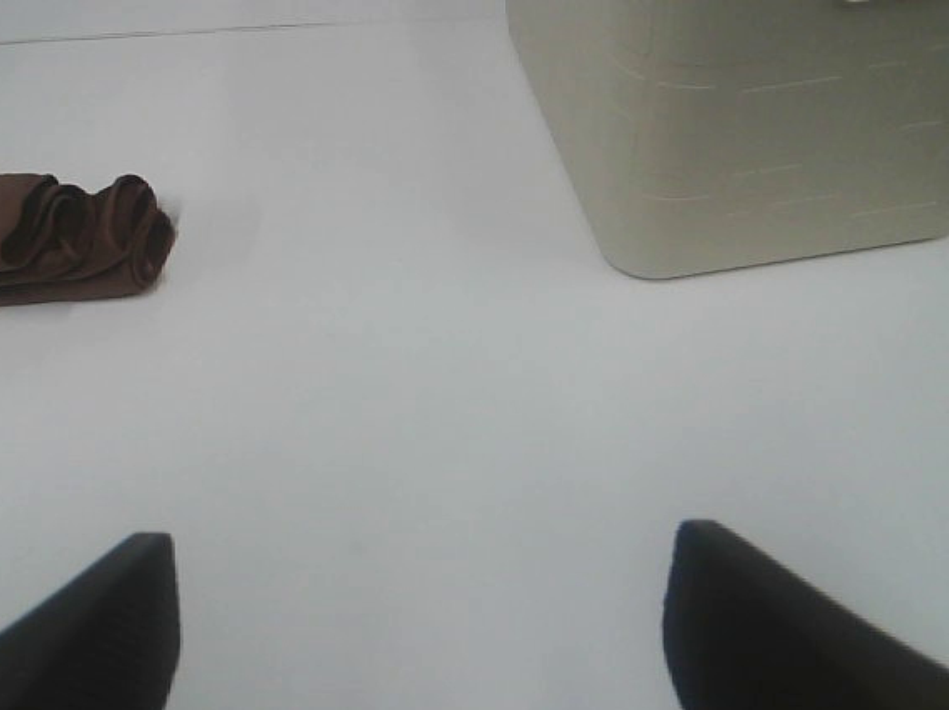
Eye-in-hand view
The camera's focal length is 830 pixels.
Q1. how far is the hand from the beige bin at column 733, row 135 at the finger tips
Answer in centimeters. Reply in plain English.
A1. Estimated at 34.9 cm.

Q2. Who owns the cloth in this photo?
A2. I can't tell from a photo.

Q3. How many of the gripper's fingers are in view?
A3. Two

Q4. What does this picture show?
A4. A folded brown cloth and part of a beige container sit on a plain white surface, with dark gripper fingers at the bottom edge.

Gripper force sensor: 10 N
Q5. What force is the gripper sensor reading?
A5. 10 N

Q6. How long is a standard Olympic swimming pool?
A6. A standard Olympic swimming pool is 50 metres long.

